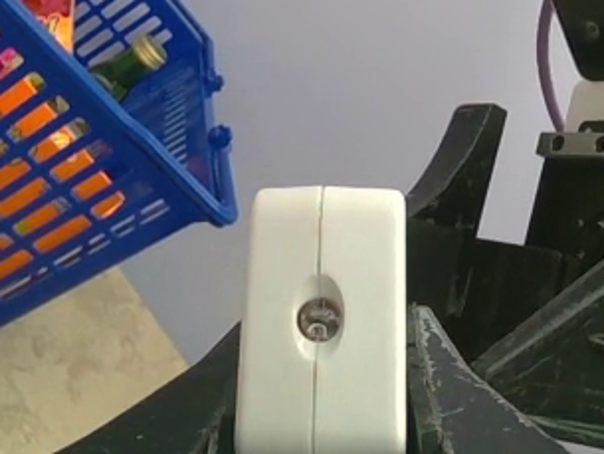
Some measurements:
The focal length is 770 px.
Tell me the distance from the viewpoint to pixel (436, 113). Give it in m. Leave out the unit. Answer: 0.777
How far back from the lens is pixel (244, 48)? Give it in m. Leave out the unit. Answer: 0.807
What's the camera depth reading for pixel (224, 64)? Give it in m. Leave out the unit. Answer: 0.812
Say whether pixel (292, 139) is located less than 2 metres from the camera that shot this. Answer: Yes.
